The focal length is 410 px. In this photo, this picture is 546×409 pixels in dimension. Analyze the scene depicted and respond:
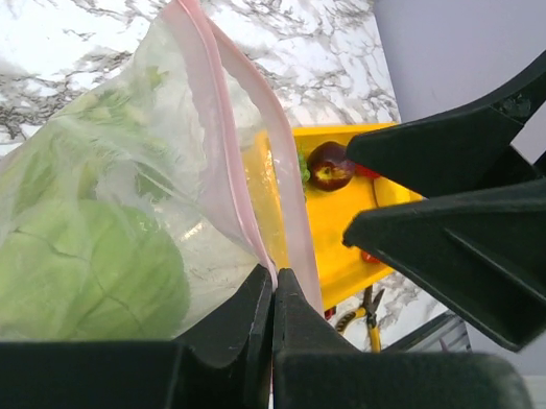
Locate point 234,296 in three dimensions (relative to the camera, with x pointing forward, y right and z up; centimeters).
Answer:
(10.8, -1.0, -2.5)

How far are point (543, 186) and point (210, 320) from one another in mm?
122

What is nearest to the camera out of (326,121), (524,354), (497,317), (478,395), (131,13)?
(478,395)

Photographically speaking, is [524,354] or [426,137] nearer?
[426,137]

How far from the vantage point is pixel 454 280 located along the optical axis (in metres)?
0.154

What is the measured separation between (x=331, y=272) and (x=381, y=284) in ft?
0.464

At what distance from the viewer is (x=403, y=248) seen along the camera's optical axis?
0.152 meters

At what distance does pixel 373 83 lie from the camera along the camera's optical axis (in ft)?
2.829

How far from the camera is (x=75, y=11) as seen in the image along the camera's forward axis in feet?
1.532

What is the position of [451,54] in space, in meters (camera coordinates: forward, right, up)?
(0.848, 0.372, 0.312)

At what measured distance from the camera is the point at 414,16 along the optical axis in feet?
2.955

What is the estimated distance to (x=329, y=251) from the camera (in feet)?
2.112

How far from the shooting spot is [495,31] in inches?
30.87

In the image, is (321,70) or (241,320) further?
(321,70)

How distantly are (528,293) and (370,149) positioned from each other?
114 mm

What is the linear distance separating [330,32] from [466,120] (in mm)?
650

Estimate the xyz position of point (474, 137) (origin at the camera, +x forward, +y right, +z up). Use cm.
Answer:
(21.8, 10.9, 3.6)

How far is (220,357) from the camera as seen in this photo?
68mm

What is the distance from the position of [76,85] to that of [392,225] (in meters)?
0.414

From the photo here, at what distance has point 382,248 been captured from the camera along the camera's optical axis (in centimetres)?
15.3

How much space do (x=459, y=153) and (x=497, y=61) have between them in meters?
0.701

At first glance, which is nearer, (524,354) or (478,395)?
(478,395)

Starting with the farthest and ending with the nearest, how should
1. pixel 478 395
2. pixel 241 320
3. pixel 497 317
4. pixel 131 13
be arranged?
pixel 131 13
pixel 497 317
pixel 241 320
pixel 478 395
